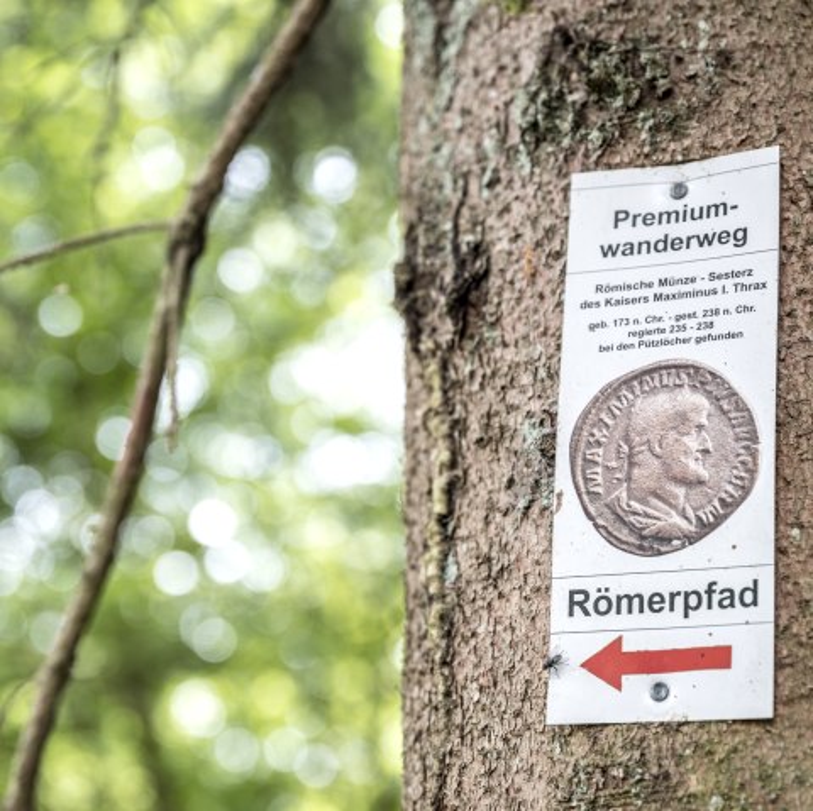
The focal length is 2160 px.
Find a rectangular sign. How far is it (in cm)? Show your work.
Position in the image: (666, 447)
Edges: (656, 717), (681, 168)
Apparent size = √((681 - 656)² + (717 - 168)²) = 550 px
Real size ≈ 19.8 cm
Depth = focal length · real size / apparent size = 2160 · 19.8 / 550 = 77.8 cm
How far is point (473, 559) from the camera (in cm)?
81.4
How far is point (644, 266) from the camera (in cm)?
81.0
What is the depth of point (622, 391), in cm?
79.3
